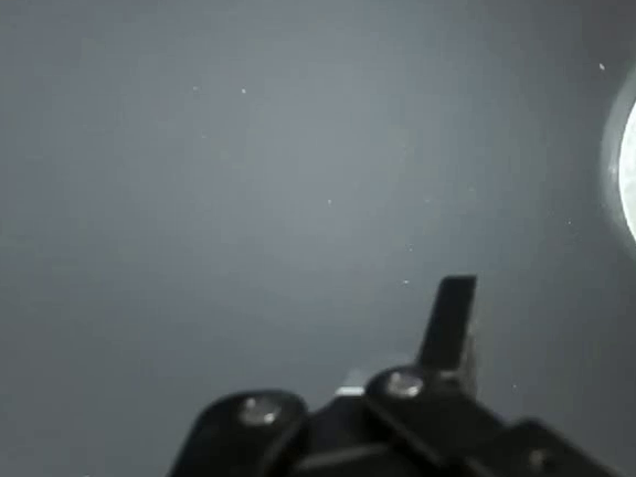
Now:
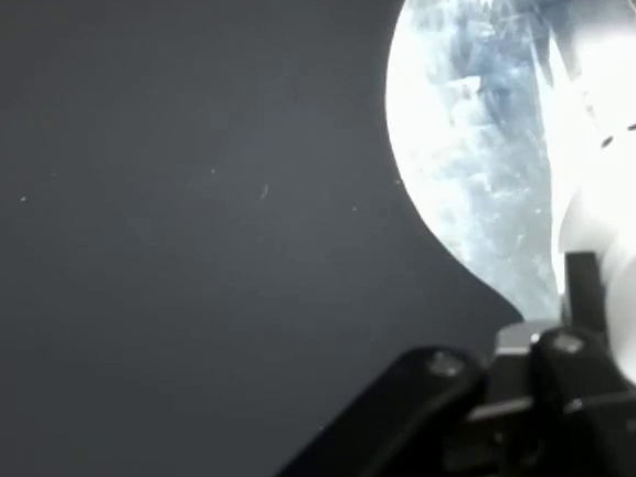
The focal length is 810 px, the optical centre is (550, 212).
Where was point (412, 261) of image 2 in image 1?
[604, 262]
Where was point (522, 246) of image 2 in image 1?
out of view
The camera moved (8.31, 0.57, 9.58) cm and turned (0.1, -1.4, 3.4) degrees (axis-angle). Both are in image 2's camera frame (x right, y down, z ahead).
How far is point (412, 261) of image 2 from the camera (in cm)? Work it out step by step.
Match in image 1: (604, 262)
Lens distortion: small
Without the rotation = (604, 262) rotated by (-0.1, 1.4, -3.4) degrees = (627, 260)
Parallax in x = 627 - 412 = 215 px
Pixels from centre = 627 - 550 = 77 px
Depth = (focal length * move right - pixels from centre * move ahead) / parallax = (810 * 8.31 - 77 * 9.58) / 215 = (6731.1 - 737.66) / 215 = 5993.44 / 215 = 27.9 cm
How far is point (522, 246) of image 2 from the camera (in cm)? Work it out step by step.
Match in image 1: out of view, so can't triangulate
Depth by eye: about 25.1 cm
